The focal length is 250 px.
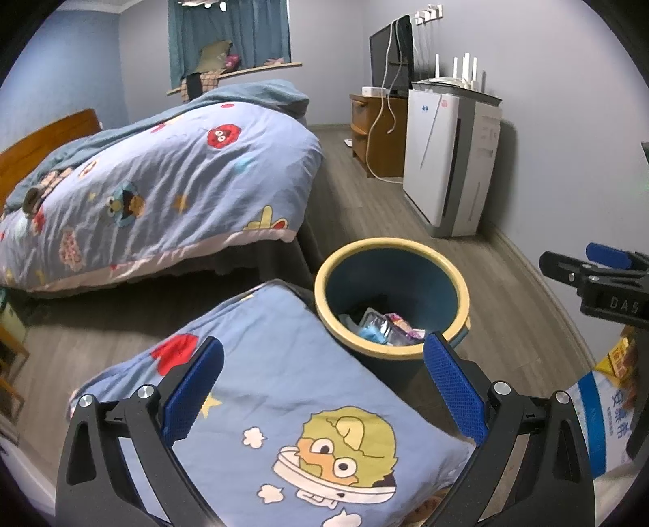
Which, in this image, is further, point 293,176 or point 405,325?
point 405,325

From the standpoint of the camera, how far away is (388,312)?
1.894 ft

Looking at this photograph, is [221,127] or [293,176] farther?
[221,127]

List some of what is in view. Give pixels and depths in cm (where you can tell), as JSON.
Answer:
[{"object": "white air purifier", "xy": [450, 162], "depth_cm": 73.5}, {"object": "blue cartoon quilt", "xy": [162, 183], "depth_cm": 46.4}, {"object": "cartoon-print pillow", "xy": [284, 405], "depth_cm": 28.6}, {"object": "blue-and-white package", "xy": [604, 418]}, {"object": "round bin", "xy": [325, 284], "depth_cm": 41.3}, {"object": "wooden cabinet", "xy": [373, 138], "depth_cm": 125.2}]

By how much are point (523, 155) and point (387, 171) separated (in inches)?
34.15

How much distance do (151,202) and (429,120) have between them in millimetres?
944

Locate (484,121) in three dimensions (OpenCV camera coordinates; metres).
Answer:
(0.549, -0.503, 0.620)

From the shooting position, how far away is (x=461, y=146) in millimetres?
688

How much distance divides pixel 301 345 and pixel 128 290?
85.1 cm

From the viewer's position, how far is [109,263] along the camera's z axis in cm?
52.2

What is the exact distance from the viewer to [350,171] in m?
1.534

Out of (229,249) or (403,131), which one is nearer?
(229,249)

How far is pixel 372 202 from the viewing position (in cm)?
118.1

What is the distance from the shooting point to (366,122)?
1.233m

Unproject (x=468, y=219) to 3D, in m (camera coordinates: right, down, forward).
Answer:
(0.589, -0.198, 0.892)

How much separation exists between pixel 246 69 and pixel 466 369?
319.6 centimetres

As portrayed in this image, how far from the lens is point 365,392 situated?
0.294 metres

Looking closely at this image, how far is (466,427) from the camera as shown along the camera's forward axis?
2.55 inches
